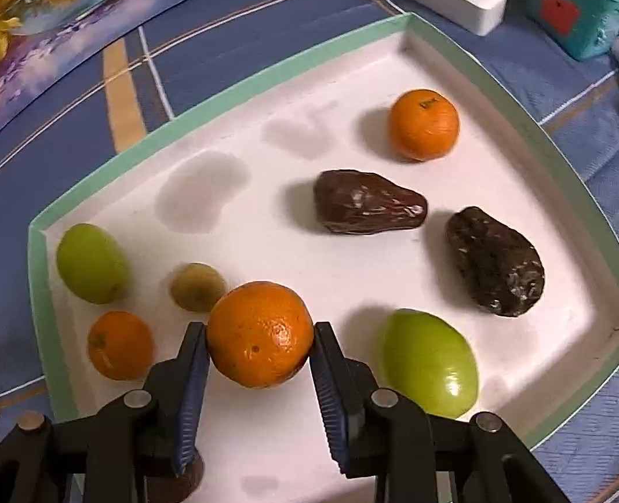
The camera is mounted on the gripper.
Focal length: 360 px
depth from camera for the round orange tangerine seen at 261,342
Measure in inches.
4.0 inches.
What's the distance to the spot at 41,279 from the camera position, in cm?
17.3 centimetres.
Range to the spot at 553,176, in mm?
158 millimetres.
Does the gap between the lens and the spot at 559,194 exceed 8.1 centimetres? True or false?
True.
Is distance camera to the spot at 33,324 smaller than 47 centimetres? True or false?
True.
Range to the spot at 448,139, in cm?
16.3 centimetres.
